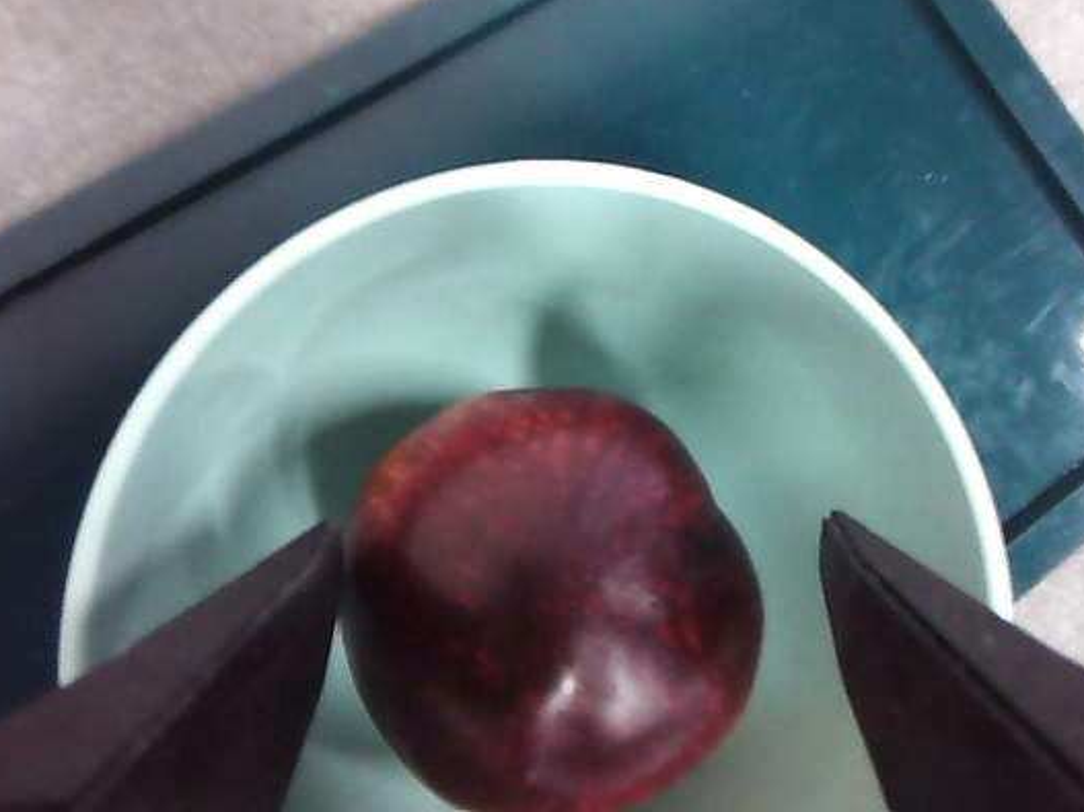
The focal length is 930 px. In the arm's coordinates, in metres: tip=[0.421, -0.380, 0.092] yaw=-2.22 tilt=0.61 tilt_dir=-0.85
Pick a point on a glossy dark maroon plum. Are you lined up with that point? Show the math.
Glossy dark maroon plum: at (554, 595)
Spot straight below the gripper: (593, 544)
Offset right in the picture ≈ -0.007 m
Offset up in the picture ≈ -0.005 m
Picture right, in the arm's axes = (cos(yaw), sin(yaw)) = (cos(-2.22), sin(-2.22)) = (-0.605, -0.797)
Picture up, in the arm's axes = (-sin(yaw), cos(yaw)) = (0.797, -0.605)
Move = offset right × picture right + offset up × picture up = -0.007 × (-0.605, -0.797) + (-0.005) × (0.797, -0.605) = (0.000, 0.009) m
Goal = tip + move = (0.421, -0.380) + (0.000, 0.009) = (0.421, -0.371) m
Length of the move = √(0.000² + 0.009²) = 0.009 m
Lined up (within 0.02 m)? 0.009 < 0.02, so yes
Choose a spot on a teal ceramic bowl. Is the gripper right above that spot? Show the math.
Teal ceramic bowl: at (223, 368)
Spot straight below the gripper: (593, 544)
Offset right in the picture ≈ -0.049 m
Offset up in the picture ≈ 0.023 m
Picture right, in the arm's axes = (cos(yaw), sin(yaw)) = (cos(-2.22), sin(-2.22)) = (-0.605, -0.797)
Picture up, in the arm's axes = (-sin(yaw), cos(yaw)) = (0.797, -0.605)
Move = offset right × picture right + offset up × picture up = -0.049 × (-0.605, -0.797) + 0.023 × (0.797, -0.605) = (0.048, 0.025) m
Goal = tip + move = (0.421, -0.380) + (0.048, 0.025) = (0.469, -0.355) m
Length of the move = √(0.048² + 0.025²) = 0.054 m
Lined up (within 0.02 m)? 0.054 ≥ 0.02, so no
